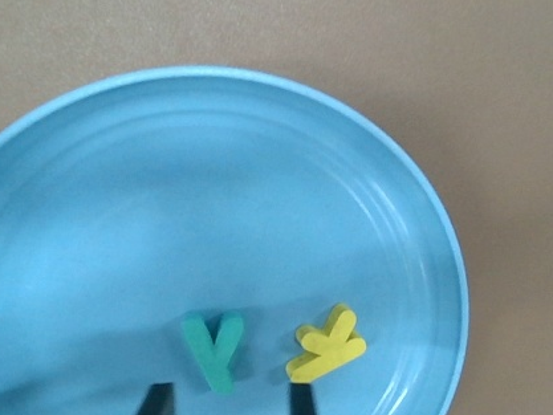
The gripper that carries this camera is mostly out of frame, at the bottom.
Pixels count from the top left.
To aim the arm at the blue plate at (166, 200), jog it 1 inch left and 3 inches up.
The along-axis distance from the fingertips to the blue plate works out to 1 inch.
